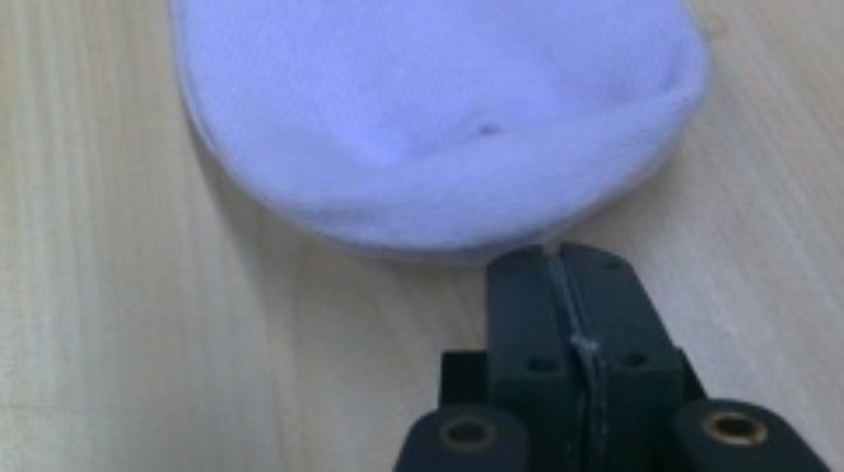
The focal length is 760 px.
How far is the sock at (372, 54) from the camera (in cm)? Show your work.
True span ≈ 8.8 cm
Edge pixels: (180, 54), (702, 54)
Span in the image = 702 − 180 = 522 px
Depth = focal length × true span ÷ span in the image = 760 × 8.8 ÷ 522 = 12.8 cm
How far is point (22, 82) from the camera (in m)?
0.145
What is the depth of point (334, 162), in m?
0.103
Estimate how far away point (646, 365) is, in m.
0.074
